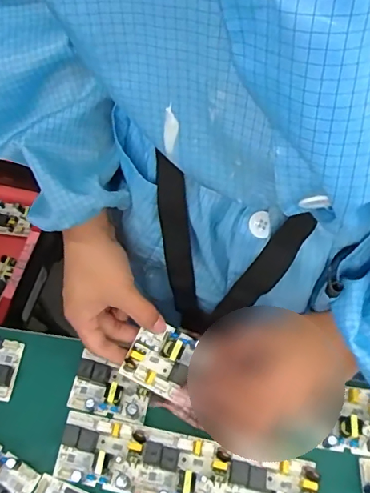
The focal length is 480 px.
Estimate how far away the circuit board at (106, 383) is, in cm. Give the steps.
Opposite edges: (74, 378), (149, 399)
Real size ≈ 7.9 cm
Apparent size = √((149 - 74)² + (399 - 378)²) = 78 px
Depth = focal length · real size / apparent size = 480 · 7.9 / 78 = 48.6 cm
